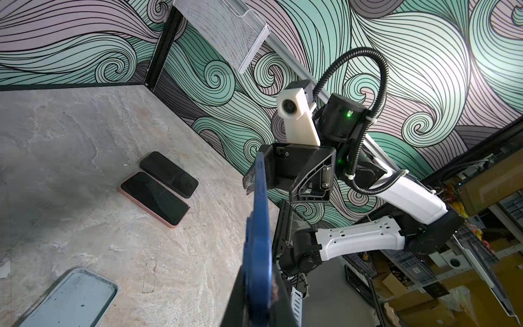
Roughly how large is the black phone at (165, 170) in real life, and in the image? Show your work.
Real size ~ 15.3 cm
Opposite edges: (145, 157), (194, 190)
Apparent size = sqrt((194 - 145)**2 + (190 - 157)**2) = 59 px
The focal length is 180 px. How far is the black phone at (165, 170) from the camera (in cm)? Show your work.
Depth = focal length * real size / apparent size = 180 * 15.3 / 59 = 46.7 cm
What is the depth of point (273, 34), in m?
0.59
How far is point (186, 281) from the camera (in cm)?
37.2
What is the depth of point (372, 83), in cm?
58.8
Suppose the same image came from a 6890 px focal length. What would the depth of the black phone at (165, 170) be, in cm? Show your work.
Depth = focal length * real size / apparent size = 6890 * 15.3 / 59 = 1786.7 cm
